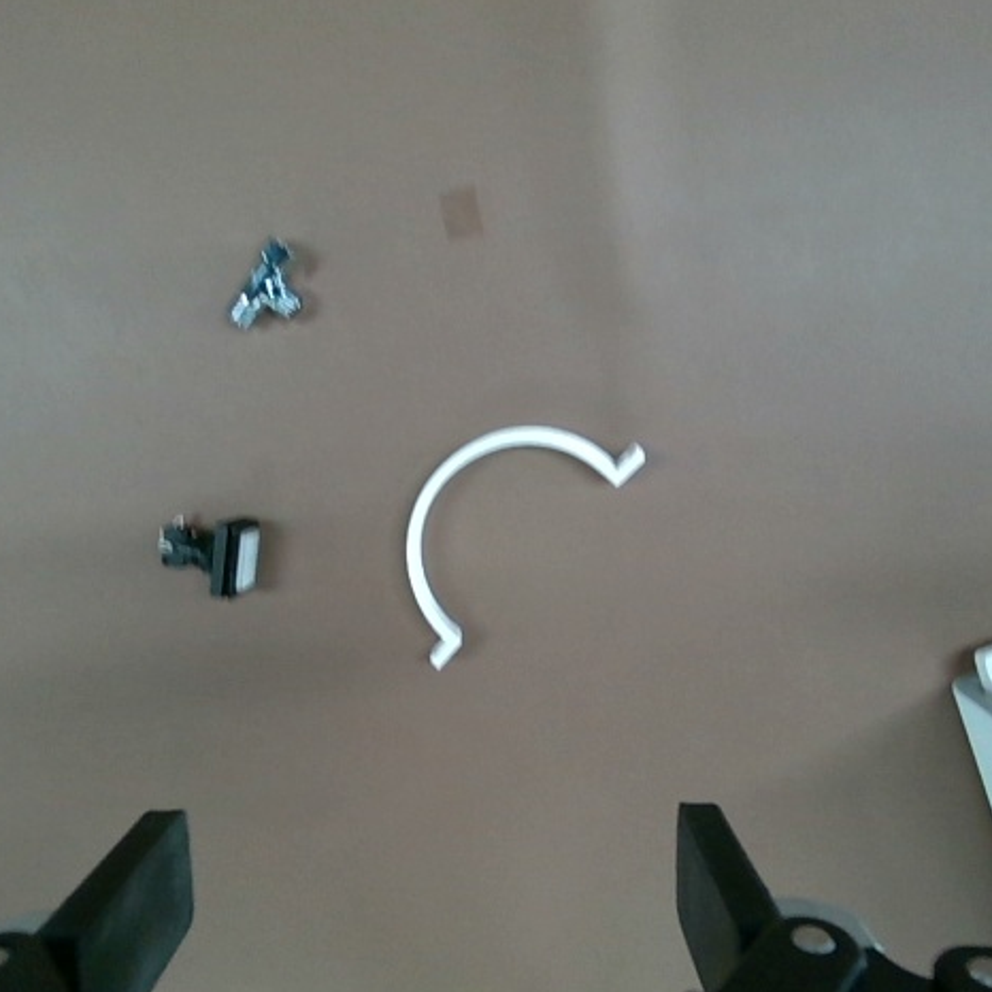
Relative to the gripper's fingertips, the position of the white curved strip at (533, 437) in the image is higher.
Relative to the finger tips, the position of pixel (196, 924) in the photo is lower.
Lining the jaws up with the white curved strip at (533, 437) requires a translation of 3.8 cm to the right and 7.7 cm up.
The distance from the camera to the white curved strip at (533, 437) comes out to 54.7 cm.
